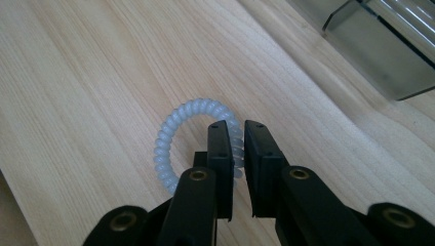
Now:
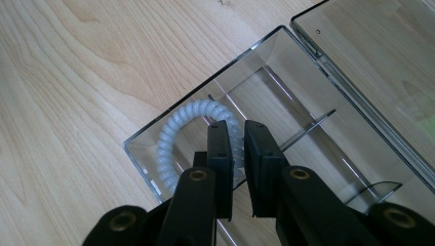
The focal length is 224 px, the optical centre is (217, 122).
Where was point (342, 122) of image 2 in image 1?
out of view
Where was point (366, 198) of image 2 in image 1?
out of view
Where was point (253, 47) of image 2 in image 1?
out of view
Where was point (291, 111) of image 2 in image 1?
out of view
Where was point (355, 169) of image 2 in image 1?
out of view
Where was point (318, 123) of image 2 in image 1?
out of view
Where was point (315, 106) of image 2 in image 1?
out of view
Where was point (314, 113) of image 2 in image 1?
out of view
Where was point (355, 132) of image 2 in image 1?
out of view
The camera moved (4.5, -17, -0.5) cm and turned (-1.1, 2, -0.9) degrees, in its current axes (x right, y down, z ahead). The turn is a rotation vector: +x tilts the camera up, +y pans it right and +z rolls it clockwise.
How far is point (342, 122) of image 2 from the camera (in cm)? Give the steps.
Match in image 1: out of view, so can't triangulate
Depth ≈ 15.7 cm
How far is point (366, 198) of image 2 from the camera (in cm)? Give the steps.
Match in image 1: out of view, so can't triangulate
Depth ≈ 15.6 cm
